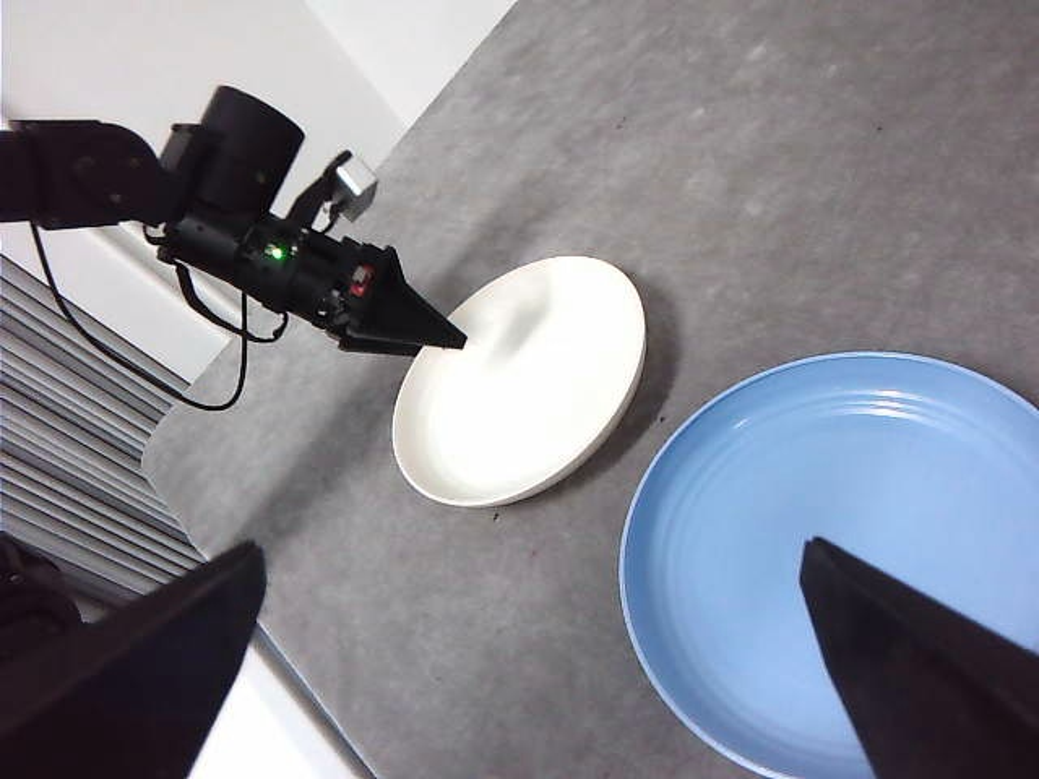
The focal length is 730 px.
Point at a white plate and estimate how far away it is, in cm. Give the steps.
Pixel: (495, 417)
Edges: (429, 497), (616, 268)
Size in the image = √((616 − 429)² + (497 − 268)²) = 296 px
Real size ≈ 19.8 cm
Depth = focal length × real size ÷ size in the image = 730 × 19.8 ÷ 296 = 48.8 cm
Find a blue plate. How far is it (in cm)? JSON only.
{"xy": [900, 458], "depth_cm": 34.2}
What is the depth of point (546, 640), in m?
0.393
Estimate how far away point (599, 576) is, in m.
0.397
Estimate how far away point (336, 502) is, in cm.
55.7
